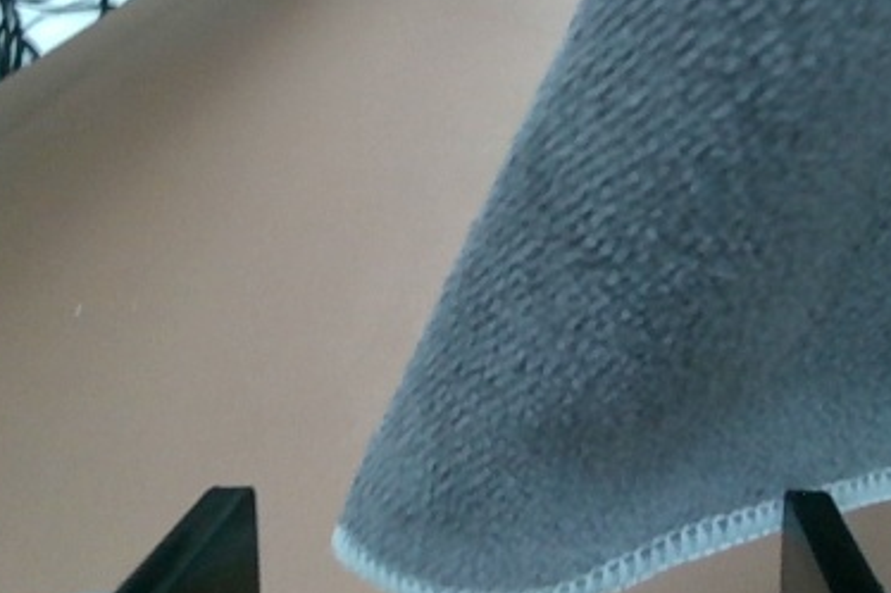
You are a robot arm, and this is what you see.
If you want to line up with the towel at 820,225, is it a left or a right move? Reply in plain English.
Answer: Right, that's it.
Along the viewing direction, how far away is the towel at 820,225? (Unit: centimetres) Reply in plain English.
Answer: Its depth is about 15.1 centimeters.
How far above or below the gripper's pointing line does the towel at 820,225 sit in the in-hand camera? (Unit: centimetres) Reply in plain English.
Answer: A correction of 5.3 centimeters up.
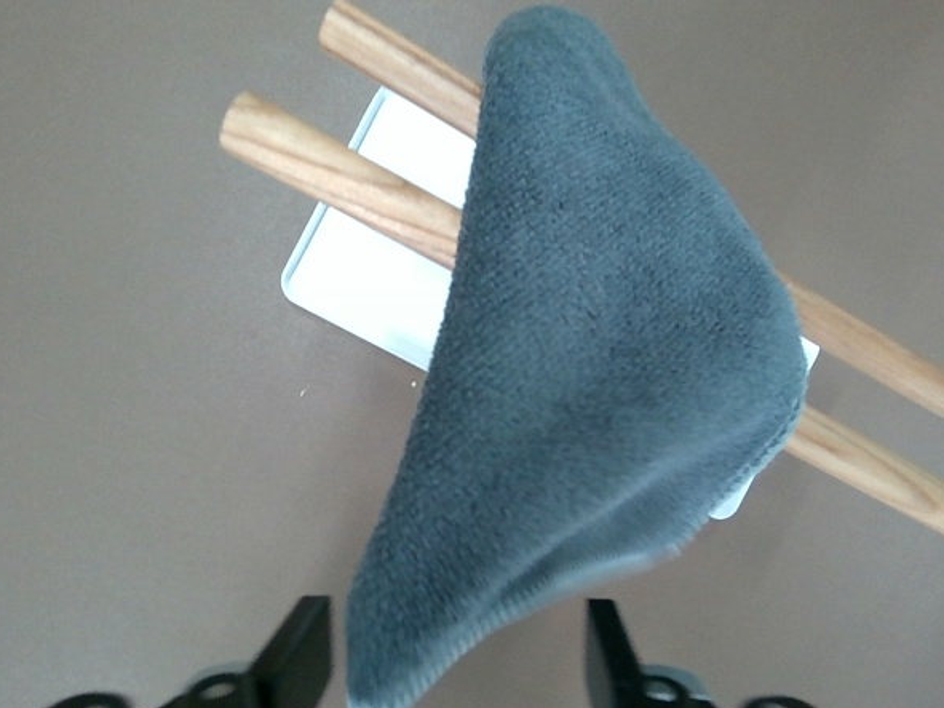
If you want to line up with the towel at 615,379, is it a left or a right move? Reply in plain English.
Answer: Right, that's it.
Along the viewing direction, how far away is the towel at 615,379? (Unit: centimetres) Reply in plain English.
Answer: Its depth is about 13.3 centimeters.
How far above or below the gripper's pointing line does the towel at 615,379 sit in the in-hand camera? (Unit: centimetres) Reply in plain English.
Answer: A correction of 6.7 centimeters up.
